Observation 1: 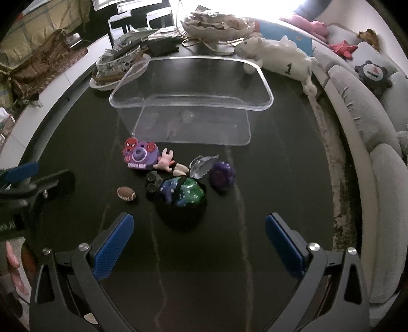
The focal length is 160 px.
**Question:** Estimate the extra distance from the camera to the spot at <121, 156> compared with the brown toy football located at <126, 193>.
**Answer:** 4.9 cm

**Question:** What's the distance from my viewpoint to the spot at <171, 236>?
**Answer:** 19.9 cm

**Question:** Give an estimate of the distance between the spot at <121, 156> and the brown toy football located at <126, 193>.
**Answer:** 8.5 cm

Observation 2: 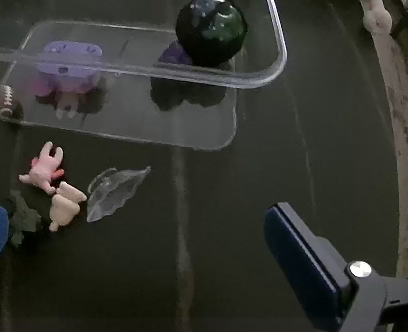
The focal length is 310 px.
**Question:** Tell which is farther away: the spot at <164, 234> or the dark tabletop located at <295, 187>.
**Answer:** the dark tabletop located at <295, 187>

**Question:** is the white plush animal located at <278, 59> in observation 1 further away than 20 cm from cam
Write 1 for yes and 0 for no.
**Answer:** 1

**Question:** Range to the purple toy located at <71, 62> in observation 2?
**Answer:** 14.7 cm

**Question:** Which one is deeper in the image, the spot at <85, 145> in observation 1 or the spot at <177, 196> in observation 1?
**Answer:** the spot at <85, 145> in observation 1

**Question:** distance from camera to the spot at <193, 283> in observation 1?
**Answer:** 16.6 cm

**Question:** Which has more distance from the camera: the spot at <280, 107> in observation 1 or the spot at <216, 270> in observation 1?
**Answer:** the spot at <280, 107> in observation 1

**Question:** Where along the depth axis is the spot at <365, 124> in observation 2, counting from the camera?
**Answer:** 29.0 cm

